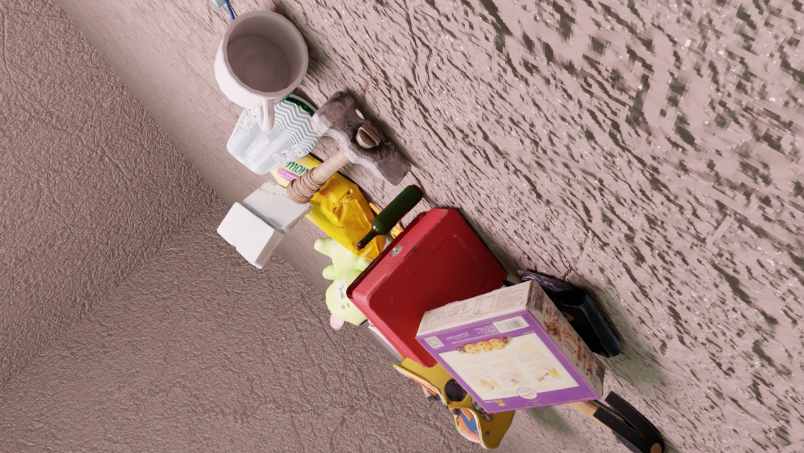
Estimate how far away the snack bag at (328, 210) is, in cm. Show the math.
Edges: (279, 167), (383, 250)
Actual span: about 23.2 cm
Span in the image = sqrt((383 - 279)^2 + (250 - 167)^2) = 133 px
Focal length: about 580 px
Depth = focal length * actual span / span in the image = 580 * 23.2 / 133 = 101.2 cm
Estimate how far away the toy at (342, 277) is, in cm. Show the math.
Edges: (322, 237), (341, 328)
Actual span: about 18.8 cm
Span in the image = sqrt((341 - 322)^2 + (328 - 237)^2) = 93 px
Depth = focal length * actual span / span in the image = 580 * 18.8 / 93 = 117.2 cm
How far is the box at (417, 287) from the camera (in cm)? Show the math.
Edges: (479, 236), (383, 336)
Actual span: about 16.5 cm
Span in the image = sqrt((479 - 383)^2 + (336 - 236)^2) = 139 px
Depth = focal length * actual span / span in the image = 580 * 16.5 / 139 = 68.8 cm
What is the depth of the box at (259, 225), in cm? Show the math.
Edges: (285, 190), (236, 249)
Actual span: about 13.0 cm
Span in the image = sqrt((285 - 236)^2 + (249 - 190)^2) = 77 px
Depth = focal length * actual span / span in the image = 580 * 13.0 / 77 = 97.9 cm
